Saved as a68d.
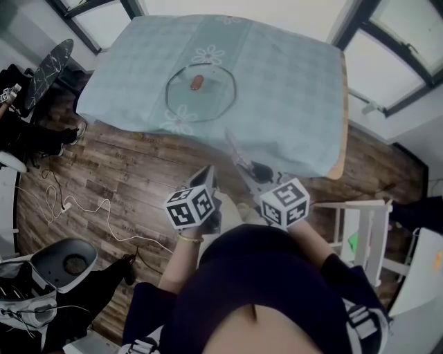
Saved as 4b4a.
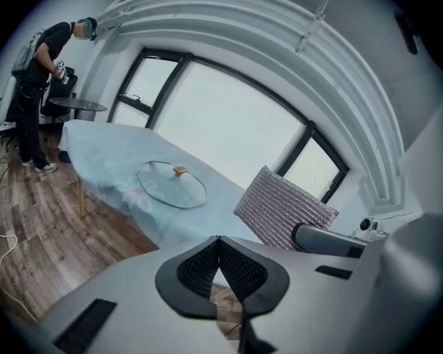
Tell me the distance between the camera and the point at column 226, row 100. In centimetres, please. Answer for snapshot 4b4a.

114.1 cm

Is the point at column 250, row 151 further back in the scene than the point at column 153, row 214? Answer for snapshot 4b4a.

Yes

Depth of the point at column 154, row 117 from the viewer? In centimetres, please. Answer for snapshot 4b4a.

118.9 cm

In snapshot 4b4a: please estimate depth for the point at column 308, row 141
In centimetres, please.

107.5 cm

